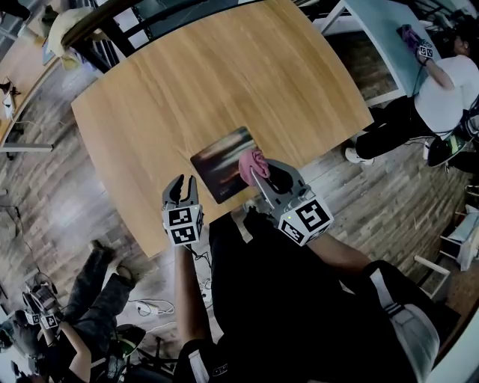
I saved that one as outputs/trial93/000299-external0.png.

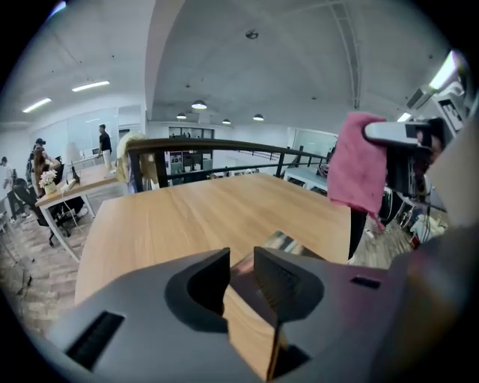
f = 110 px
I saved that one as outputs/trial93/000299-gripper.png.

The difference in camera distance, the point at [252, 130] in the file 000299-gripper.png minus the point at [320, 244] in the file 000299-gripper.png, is 543.8 cm.
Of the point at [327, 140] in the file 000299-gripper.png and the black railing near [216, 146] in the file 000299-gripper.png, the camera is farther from the point at [327, 140] in the file 000299-gripper.png.
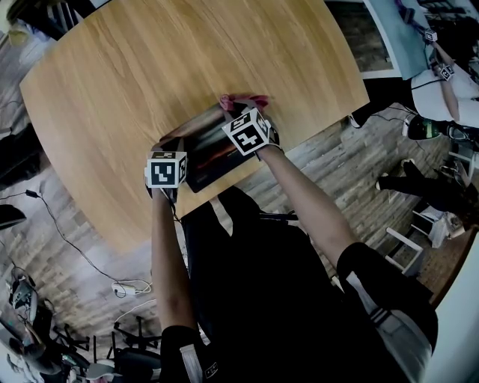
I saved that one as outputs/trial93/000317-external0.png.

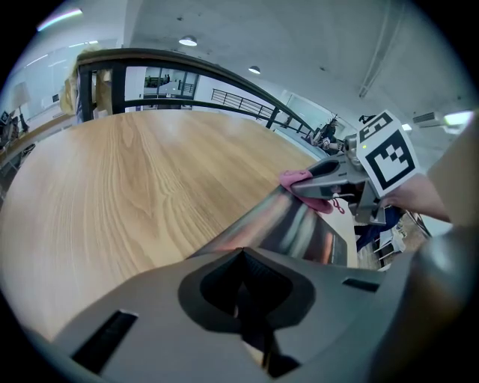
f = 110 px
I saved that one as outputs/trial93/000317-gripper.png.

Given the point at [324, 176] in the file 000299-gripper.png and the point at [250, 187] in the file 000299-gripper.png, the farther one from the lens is the point at [324, 176] in the file 000299-gripper.png.
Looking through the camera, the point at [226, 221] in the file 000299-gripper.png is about 37.7 cm away.
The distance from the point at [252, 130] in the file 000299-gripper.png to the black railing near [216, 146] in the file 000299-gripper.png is 593.1 cm.
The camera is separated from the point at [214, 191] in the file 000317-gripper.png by 15.3 cm.
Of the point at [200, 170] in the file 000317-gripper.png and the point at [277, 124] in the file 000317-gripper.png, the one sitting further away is the point at [277, 124] in the file 000317-gripper.png.
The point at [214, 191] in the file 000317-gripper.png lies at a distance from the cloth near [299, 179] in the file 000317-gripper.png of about 14.1 cm.
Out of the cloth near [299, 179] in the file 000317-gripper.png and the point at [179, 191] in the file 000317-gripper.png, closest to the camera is the point at [179, 191] in the file 000317-gripper.png.
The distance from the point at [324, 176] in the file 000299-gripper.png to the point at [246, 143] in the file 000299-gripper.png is 111.7 cm.
